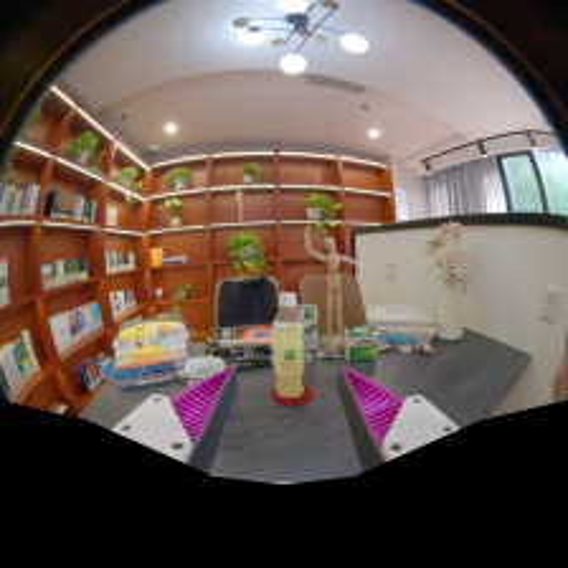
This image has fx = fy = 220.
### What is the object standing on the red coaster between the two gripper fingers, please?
It is a clear plastic bottle with a white cap, holding a pale yellow drink.

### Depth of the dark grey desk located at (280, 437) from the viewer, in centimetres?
30

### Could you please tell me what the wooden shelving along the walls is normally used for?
It is normally used for storing and displaying books and decorations.

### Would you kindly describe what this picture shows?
A gripper with purple ribbed fingers reaches over a dark grey desk holding a bottle, books, a wooden mannequin and a vase of flowers, in a room lined with wooden bookshelves and potted plants.

